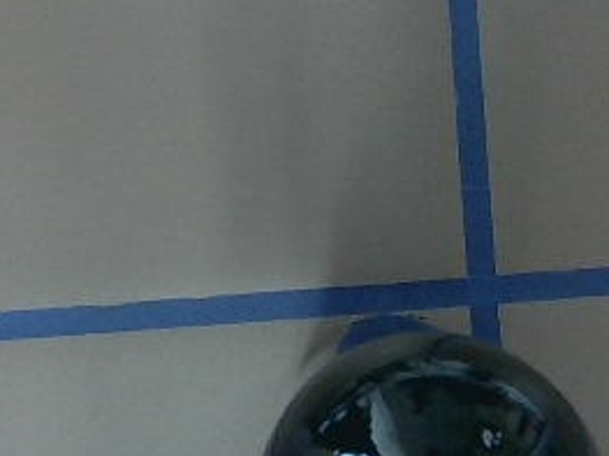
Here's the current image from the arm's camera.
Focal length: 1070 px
1. depth of point (373,3)
(in centimeters) Return JSON.
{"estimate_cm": 37.0}
2. Taking 20 cm as the threshold, is point (332,228) beyond it from the camera? Return JSON.
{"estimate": true}
3. How far off is point (241,114) from whoever took this picture in centimeters? Return JSON.
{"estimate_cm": 37.1}
4. For this image, determine the depth of point (304,306). (in centimeters) Return JSON.
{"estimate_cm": 36.8}
